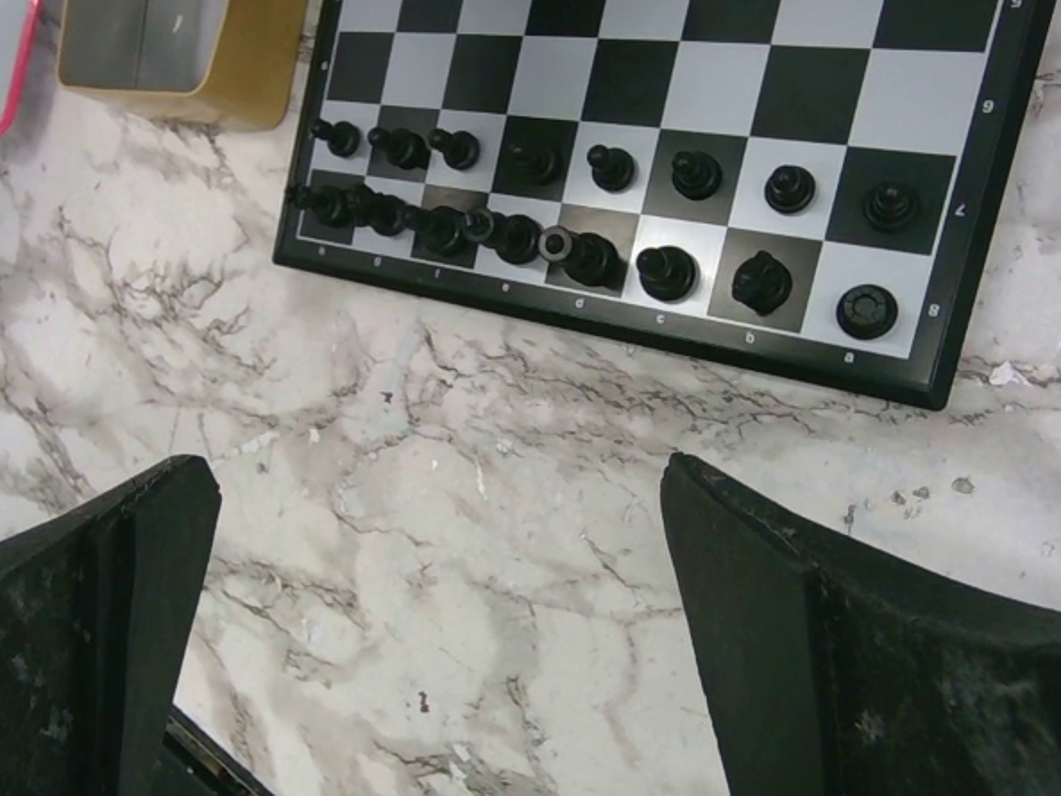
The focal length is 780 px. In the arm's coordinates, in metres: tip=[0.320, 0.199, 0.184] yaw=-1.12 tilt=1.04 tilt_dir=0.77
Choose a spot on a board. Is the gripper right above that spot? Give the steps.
Board: pixel (829, 54)
Spot straight below the gripper: (660, 450)
Error right in the picture ≈ 0.067 m
Error up in the picture ≈ 0.131 m
Picture right, in the arm's axes = (cos(yaw), sin(yaw)) = (cos(-1.12), sin(-1.12)) = (0.436, -0.900)
Picture up, in the arm's axes = (-sin(yaw), cos(yaw)) = (0.900, 0.436)
Move = error right * picture right + error up * picture up = 0.067 * (0.436, -0.900) + 0.131 * (0.900, 0.436) = (0.147, -0.003) m
Target = tip + move = (0.320, 0.199) + (0.147, -0.003) = (0.467, 0.196) m
Distance to move = sqrt(0.147^2 + (-0.003)^2) = 0.147 m
Lined up (within 0.02 m)? 0.147 >= 0.02, so no
